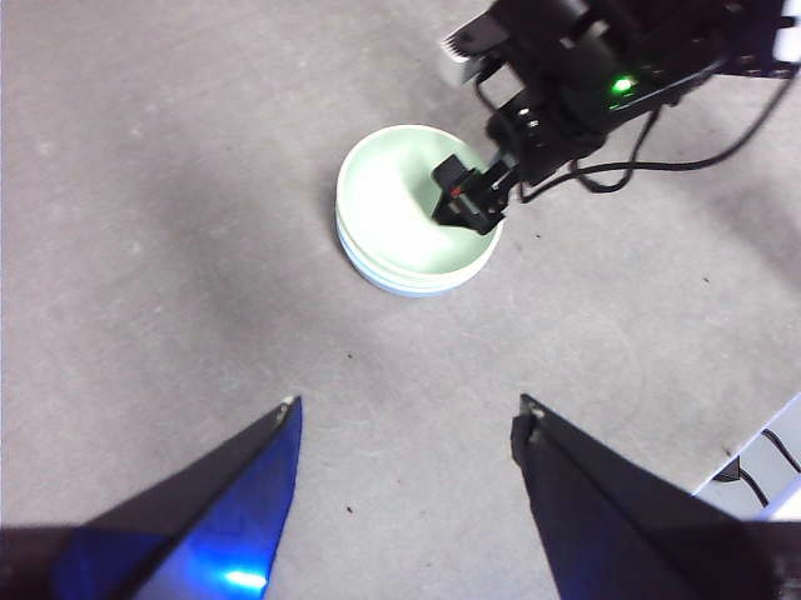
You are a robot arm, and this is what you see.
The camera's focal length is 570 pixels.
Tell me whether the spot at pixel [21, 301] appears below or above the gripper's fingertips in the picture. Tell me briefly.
In the picture, the spot at pixel [21, 301] is above the gripper's fingertips.
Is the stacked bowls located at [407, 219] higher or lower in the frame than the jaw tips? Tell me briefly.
The stacked bowls located at [407, 219] is higher in the frame.
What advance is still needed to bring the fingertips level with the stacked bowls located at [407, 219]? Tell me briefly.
That'd be 384 mm.
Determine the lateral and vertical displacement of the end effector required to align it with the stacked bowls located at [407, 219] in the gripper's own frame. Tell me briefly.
You'd move 2 mm to the left and 37 mm down.
